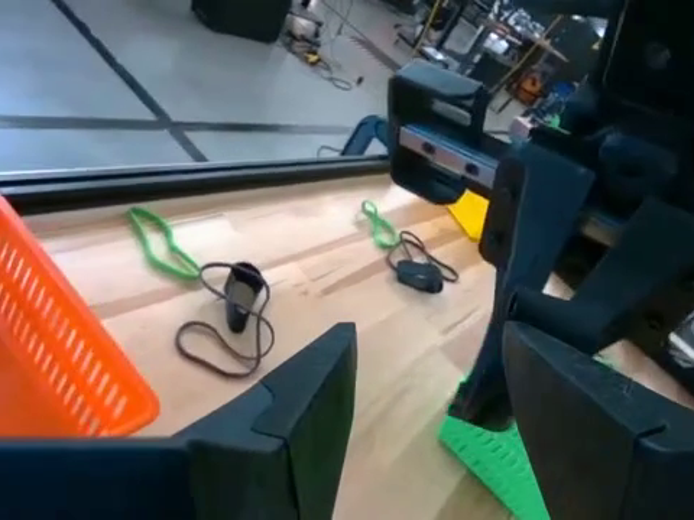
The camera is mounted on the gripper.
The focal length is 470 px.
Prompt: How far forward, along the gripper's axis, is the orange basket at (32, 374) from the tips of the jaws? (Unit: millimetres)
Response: 103 millimetres

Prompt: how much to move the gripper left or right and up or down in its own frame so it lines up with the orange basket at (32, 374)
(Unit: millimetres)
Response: 192 millimetres left, 77 millimetres down

